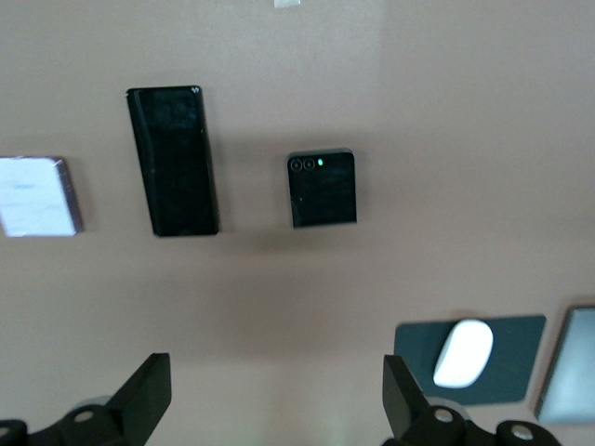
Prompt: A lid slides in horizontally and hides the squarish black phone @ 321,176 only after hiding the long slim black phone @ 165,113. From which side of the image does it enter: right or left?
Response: left

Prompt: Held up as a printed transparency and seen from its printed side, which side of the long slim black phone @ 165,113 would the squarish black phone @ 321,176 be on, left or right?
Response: right

